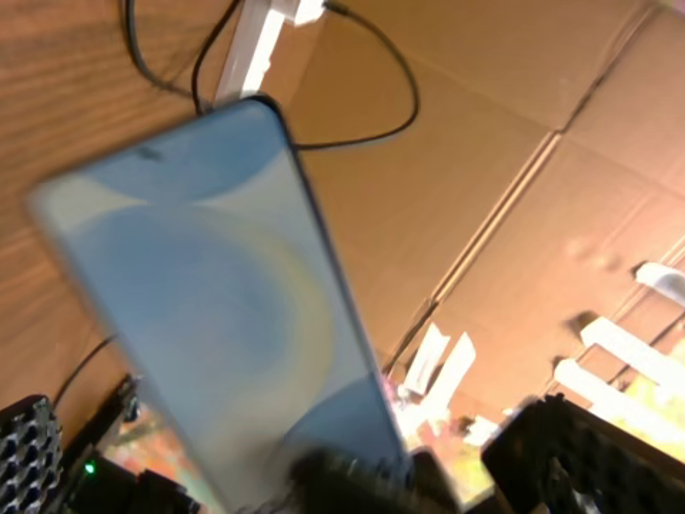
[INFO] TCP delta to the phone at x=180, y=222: 0.031 m to the left, then 0.021 m up, then 0.059 m forward
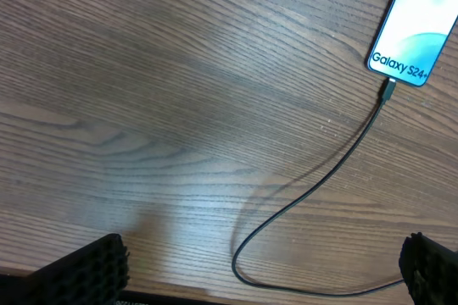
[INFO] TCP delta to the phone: 0.161 m to the right, then 0.068 m up, then 0.231 m forward
